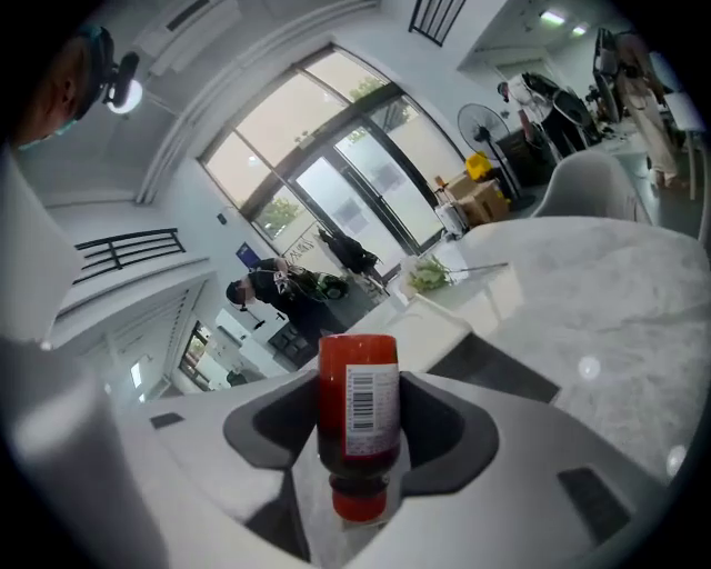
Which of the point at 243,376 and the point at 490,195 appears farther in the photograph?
the point at 243,376

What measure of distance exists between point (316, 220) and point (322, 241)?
1.465 ft

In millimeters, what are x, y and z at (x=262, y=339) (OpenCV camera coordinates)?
(-1556, 835, 2424)

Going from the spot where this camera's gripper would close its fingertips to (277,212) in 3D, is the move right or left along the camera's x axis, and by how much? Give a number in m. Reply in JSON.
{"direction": "left", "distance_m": 1.329}

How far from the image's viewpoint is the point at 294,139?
6.694 ft

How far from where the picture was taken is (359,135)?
206.9 cm

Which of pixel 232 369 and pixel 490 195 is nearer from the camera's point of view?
pixel 490 195

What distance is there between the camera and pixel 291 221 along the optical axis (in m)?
2.493

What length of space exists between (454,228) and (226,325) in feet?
12.594

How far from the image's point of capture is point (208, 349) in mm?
2398

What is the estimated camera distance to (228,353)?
241.7 cm

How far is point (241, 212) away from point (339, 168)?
177.3 cm

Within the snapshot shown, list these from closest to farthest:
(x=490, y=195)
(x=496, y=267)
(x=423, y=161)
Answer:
(x=496, y=267) < (x=490, y=195) < (x=423, y=161)

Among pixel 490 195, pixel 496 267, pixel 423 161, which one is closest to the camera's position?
pixel 496 267

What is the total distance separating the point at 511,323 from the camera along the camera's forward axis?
189mm

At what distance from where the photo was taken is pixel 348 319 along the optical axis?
2.221 m

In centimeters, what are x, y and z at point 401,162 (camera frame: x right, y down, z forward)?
(66.4, -194.6, 219.7)

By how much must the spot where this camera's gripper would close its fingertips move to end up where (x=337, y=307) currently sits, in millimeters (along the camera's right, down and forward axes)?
(-276, 200, 2051)

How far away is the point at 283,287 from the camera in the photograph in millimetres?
1361

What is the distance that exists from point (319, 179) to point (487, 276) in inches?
108.19

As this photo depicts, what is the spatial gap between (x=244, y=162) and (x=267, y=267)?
2.308 m

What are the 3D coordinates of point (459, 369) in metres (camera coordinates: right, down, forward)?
(0.138, 0.112, 0.196)

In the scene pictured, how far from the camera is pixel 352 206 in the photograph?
244.7cm

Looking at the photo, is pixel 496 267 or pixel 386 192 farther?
pixel 386 192

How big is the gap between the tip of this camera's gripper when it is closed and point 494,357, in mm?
204

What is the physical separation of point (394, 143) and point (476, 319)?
296.6 cm

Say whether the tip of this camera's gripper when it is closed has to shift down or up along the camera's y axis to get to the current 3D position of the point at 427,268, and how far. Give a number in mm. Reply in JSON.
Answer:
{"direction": "up", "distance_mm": 106}
